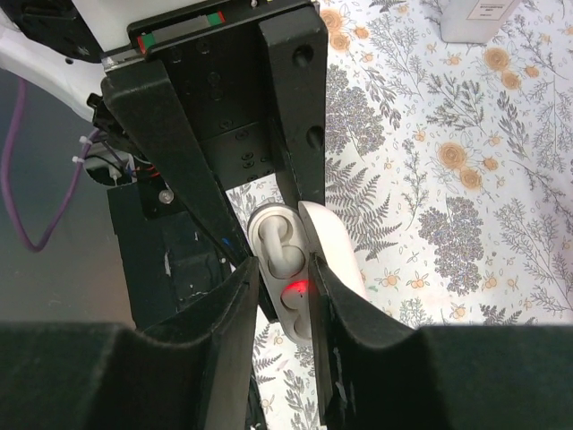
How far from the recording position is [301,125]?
0.452ft

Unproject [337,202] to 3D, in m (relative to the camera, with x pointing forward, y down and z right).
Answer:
(0.474, -0.022, 0.068)

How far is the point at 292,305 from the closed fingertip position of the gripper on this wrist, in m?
0.019

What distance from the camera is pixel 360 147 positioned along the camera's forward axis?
1.620ft

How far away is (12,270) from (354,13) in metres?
0.606

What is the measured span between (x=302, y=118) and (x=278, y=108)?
0.011 metres

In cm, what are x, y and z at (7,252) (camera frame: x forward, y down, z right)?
(45.1, 4.3, -36.2)

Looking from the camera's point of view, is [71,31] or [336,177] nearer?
[71,31]

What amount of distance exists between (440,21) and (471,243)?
0.343 meters

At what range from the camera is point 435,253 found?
0.461 m

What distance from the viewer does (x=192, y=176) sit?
0.441 feet

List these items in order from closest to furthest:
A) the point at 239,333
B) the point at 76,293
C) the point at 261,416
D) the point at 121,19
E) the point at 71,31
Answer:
the point at 239,333 → the point at 121,19 → the point at 71,31 → the point at 261,416 → the point at 76,293

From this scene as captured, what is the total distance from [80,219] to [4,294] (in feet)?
0.421

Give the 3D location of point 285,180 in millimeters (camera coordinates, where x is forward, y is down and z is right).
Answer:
(169, -18, -1)

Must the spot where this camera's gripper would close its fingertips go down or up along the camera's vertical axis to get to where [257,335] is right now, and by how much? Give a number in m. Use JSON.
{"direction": "down", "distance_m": 0.124}

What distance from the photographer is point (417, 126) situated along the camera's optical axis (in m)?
0.503

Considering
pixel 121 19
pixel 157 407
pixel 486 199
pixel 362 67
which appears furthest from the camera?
pixel 362 67

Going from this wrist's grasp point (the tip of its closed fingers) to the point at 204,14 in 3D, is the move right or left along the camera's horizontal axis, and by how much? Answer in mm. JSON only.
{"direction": "left", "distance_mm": 27}

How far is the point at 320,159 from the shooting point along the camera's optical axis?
0.483ft

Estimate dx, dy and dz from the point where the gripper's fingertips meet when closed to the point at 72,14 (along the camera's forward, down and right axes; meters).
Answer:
(0.040, -0.130, -0.115)

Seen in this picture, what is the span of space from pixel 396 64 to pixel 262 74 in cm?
46.1

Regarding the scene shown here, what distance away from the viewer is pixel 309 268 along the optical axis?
0.139 meters

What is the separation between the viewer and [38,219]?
1.512 feet

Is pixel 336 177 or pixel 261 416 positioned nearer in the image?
pixel 261 416

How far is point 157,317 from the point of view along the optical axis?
436 mm

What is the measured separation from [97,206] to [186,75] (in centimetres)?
40.7

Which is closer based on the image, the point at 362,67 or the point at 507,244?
the point at 507,244
